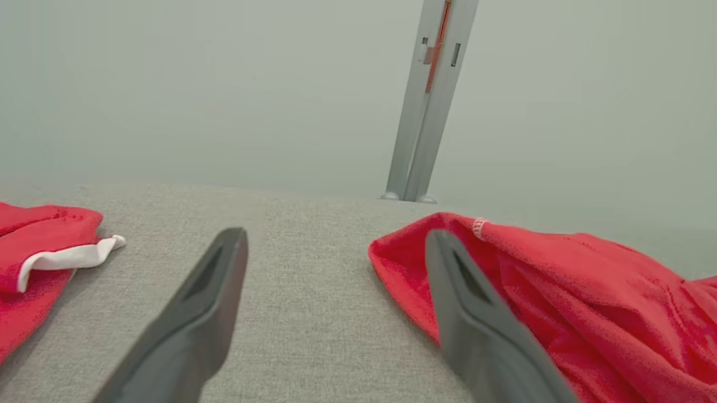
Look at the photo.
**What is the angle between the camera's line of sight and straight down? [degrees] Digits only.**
62

